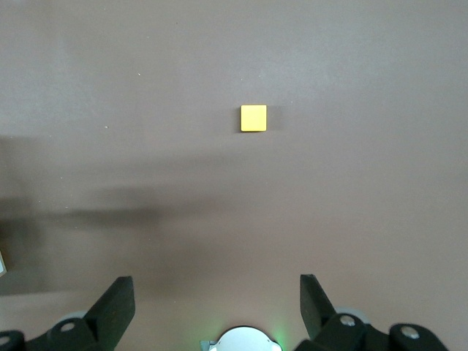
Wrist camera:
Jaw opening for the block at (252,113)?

5.0 cm

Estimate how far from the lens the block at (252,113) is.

55.6 cm

